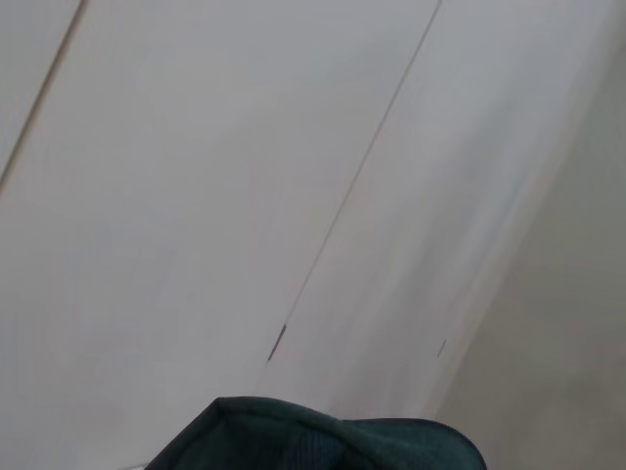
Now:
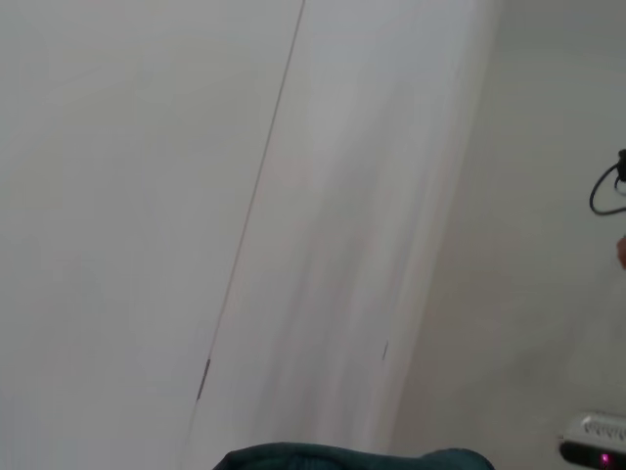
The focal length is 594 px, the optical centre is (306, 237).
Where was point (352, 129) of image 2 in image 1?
[463, 122]
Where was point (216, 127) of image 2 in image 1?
[340, 101]
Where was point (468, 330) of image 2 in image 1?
[529, 344]
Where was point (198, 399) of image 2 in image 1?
[268, 361]
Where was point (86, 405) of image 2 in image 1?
[175, 347]
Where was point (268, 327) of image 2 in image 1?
[343, 304]
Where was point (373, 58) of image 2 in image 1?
[499, 52]
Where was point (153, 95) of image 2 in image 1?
[291, 60]
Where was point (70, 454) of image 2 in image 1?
[152, 389]
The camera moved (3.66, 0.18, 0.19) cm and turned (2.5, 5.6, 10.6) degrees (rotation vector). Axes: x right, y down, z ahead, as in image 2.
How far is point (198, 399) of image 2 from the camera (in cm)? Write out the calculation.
In image 1: (268, 361)
Lens distortion: small
Without the rotation = (268, 361) rotated by (-2.5, -5.6, -10.6) degrees = (235, 400)
Parallax in x = 235 - 198 = 37 px
Pixels from centre = 235 - 306 = -71 px
Depth = (focal length · move right - pixels from centre · move ahead) / parallax = (594 · 3.66 - (-71) · 0.19) / 37 = (2174.04 - (-13.49)) / 37 = 2187.53 / 37 = 59.1 cm
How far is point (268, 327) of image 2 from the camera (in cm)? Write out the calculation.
In image 1: (343, 304)
Lens distortion: small
Without the rotation = (343, 304) rotated by (-2.5, -5.6, -10.6) degrees = (299, 327)
Parallax in x = 299 - 268 = 31 px
Pixels from centre = 299 - 306 = -7 px
Depth = (focal length · move right - pixels from centre · move ahead) / parallax = (594 · 3.66 - (-7) · 0.19) / 31 = (2174.04 - (-1.33)) / 31 = 2175.37 / 31 = 70.2 cm
